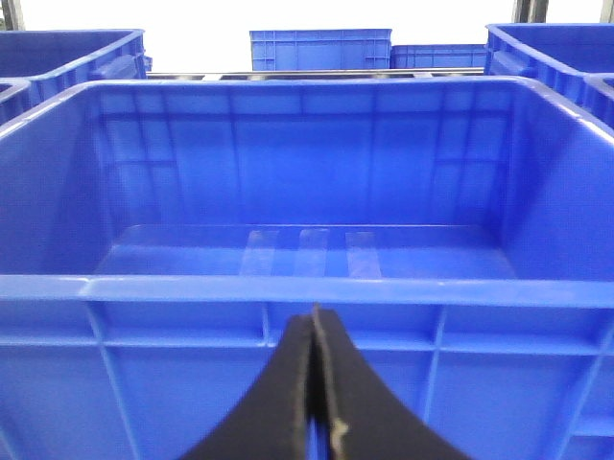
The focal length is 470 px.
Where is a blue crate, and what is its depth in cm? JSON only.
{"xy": [350, 48], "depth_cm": 144.9}
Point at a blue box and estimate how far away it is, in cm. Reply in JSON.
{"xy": [408, 57], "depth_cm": 176.6}
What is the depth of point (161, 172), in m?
0.50
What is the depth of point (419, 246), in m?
0.48
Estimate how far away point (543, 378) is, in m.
0.20
